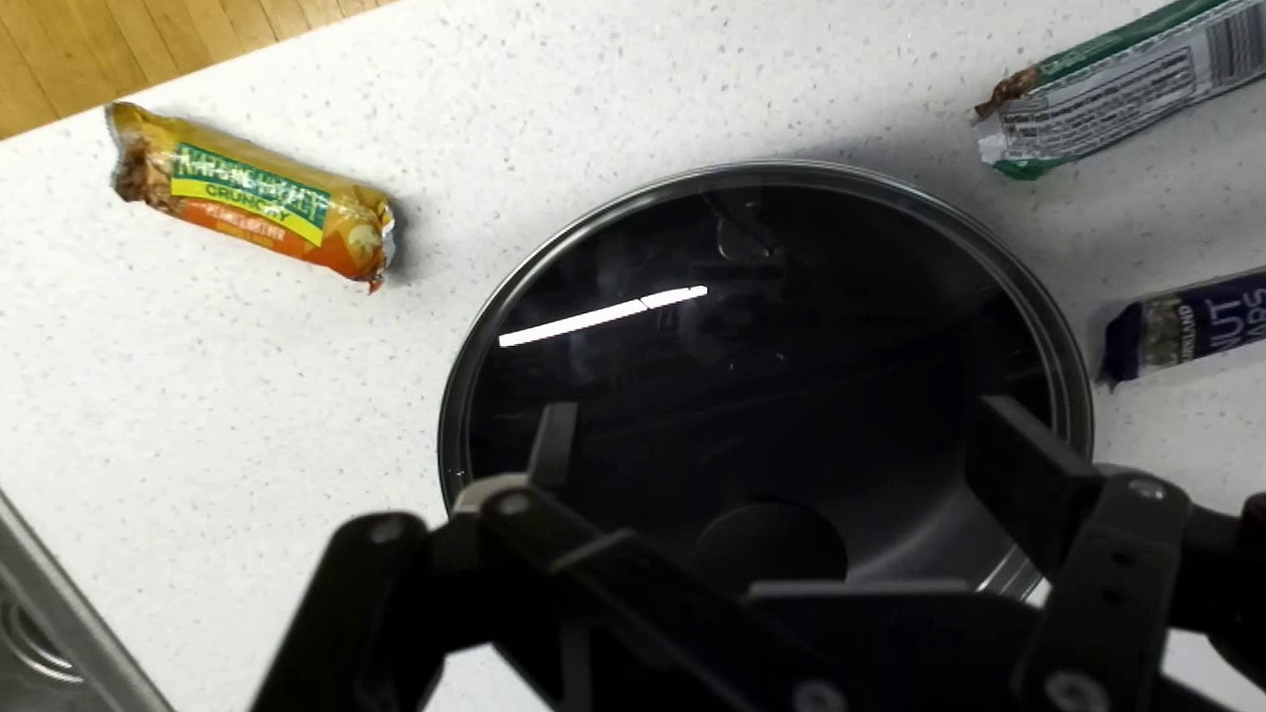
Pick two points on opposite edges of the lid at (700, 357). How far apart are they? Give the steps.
Real size ≈ 25.2 cm
Edges: (475, 329), (1086, 405)
Size in pixels = √((1086 - 475)² + (405 - 329)²) = 616 px
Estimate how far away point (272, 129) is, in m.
0.326
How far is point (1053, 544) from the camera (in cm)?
12.6
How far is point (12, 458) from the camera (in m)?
0.409
